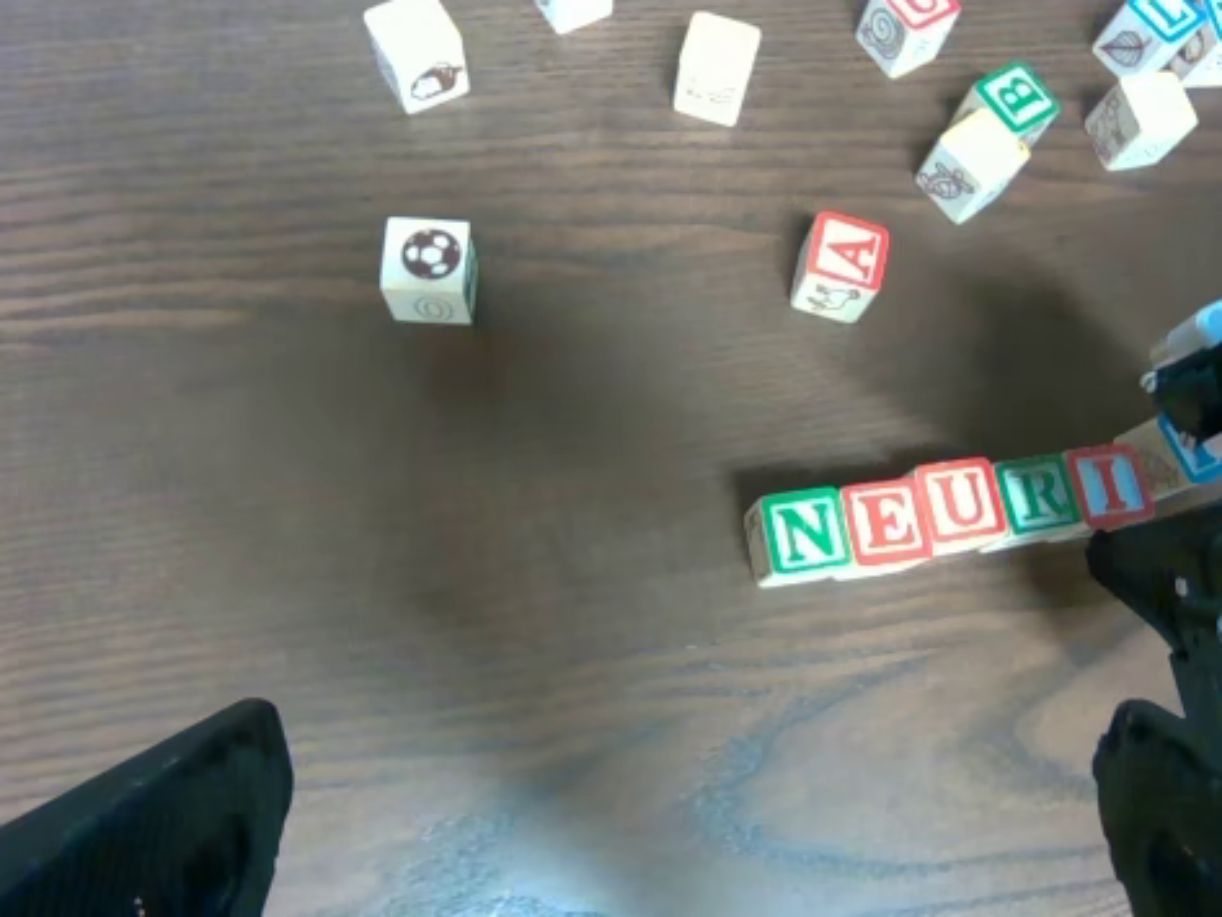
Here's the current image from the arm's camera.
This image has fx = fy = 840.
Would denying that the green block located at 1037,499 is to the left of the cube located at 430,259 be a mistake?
no
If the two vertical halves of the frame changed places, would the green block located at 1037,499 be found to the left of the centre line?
yes
